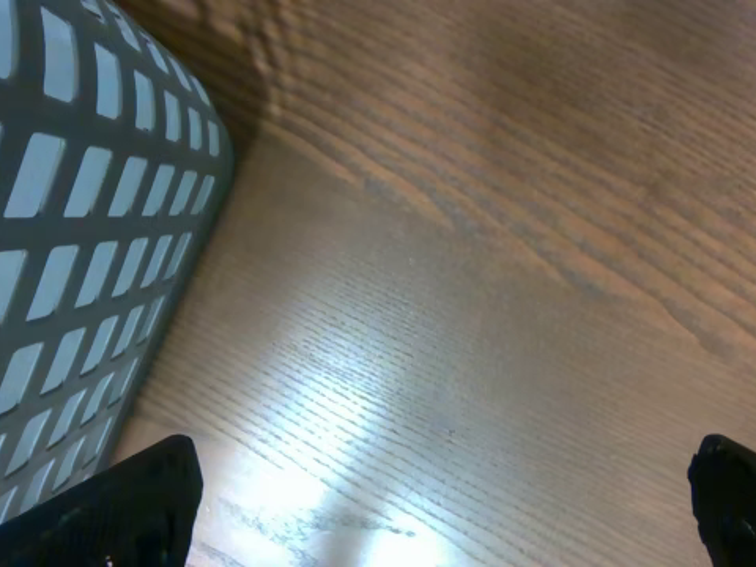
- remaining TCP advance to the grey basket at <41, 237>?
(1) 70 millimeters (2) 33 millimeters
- (1)
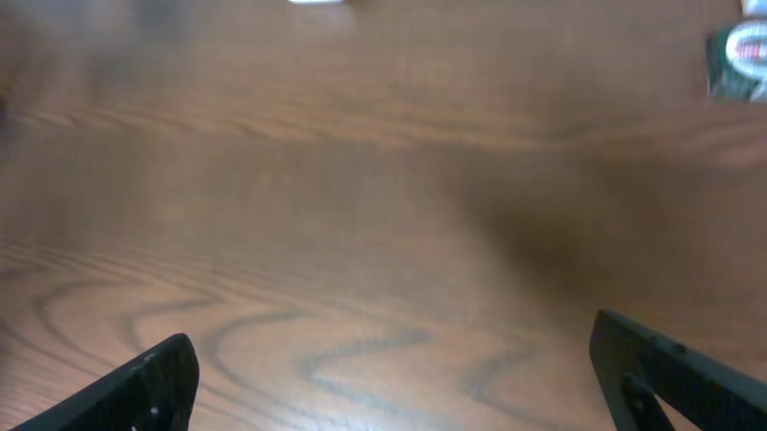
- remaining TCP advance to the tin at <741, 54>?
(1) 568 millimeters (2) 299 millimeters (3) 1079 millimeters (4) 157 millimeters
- (2)
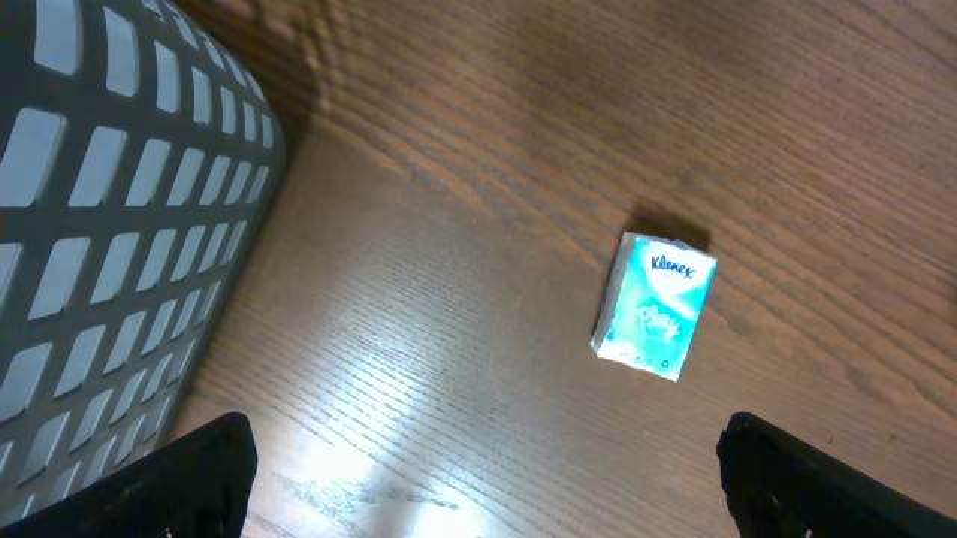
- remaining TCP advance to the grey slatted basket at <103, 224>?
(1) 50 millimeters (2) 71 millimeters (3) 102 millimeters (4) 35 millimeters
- (2)
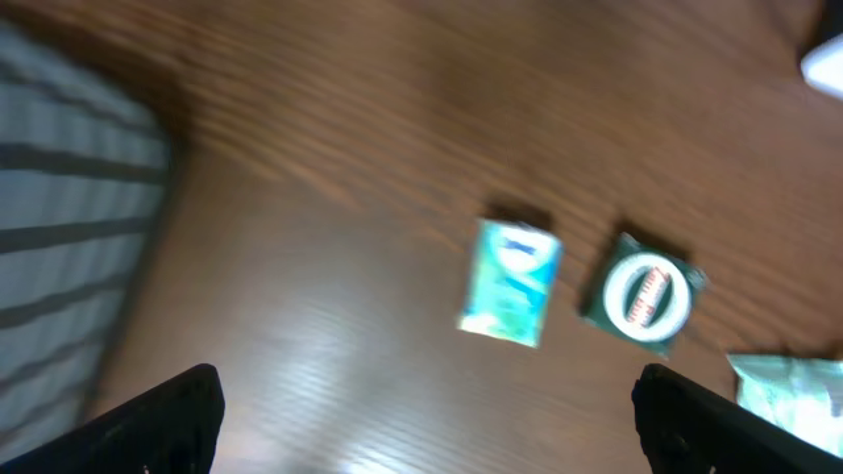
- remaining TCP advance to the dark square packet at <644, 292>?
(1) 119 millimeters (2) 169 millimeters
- (2)
